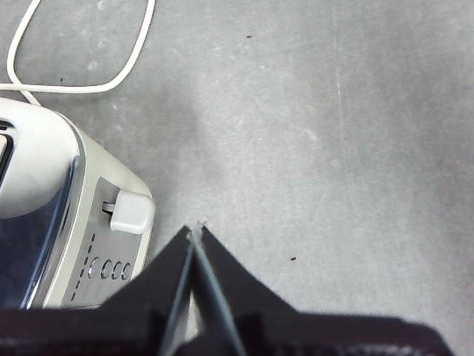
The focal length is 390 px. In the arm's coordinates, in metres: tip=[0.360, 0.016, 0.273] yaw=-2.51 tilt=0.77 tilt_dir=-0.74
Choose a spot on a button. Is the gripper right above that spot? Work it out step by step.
Button: at (125, 272)
Where the gripper would land: (250, 284)
Gap right in the picture ≈ -0.098 m
Gap up in the picture ≈ 0.006 m
Picture right, in the arm's axes = (cos(yaw), sin(yaw)) = (cos(-2.51), sin(-2.51)) = (-0.807, -0.590)
Picture up, in the arm's axes = (-sin(yaw), cos(yaw)) = (0.590, -0.807)
Move = gap right * picture right + gap up * picture up = -0.098 * (-0.807, -0.590) + 0.006 * (0.590, -0.807) = (0.083, 0.053) m
New position = tip + move = (0.360, 0.016) + (0.083, 0.053) = (0.443, 0.069) m
Distance to move = sqrt(0.083^2 + 0.053^2) = 0.098 m
Lined up (within 0.02 m)? 0.098 >= 0.02, so no
